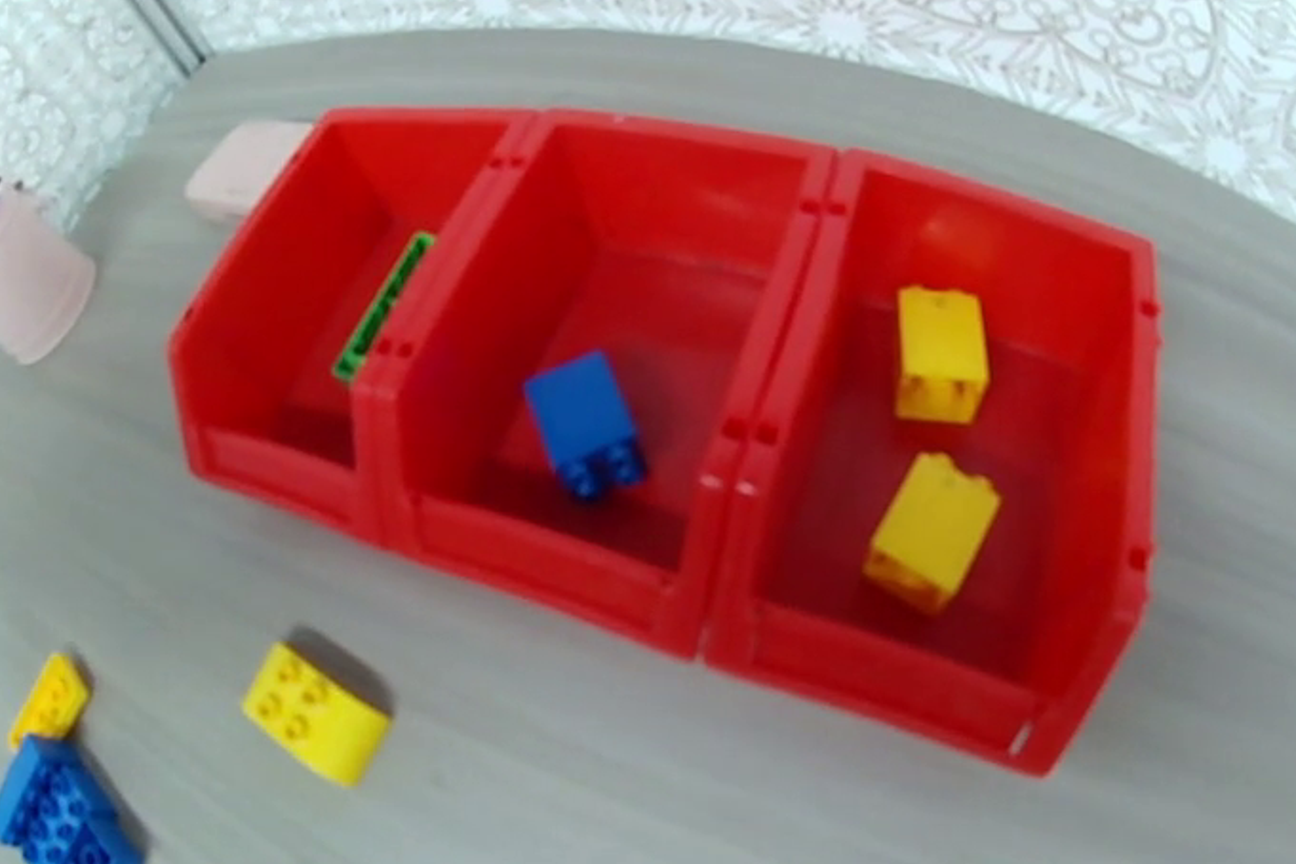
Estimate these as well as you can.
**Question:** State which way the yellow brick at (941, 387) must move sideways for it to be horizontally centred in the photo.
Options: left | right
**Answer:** left

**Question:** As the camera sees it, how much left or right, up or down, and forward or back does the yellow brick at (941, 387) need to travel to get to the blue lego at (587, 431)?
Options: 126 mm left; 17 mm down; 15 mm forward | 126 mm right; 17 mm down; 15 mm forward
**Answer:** 126 mm left; 17 mm down; 15 mm forward

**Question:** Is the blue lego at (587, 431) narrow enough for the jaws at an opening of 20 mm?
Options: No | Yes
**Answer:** No

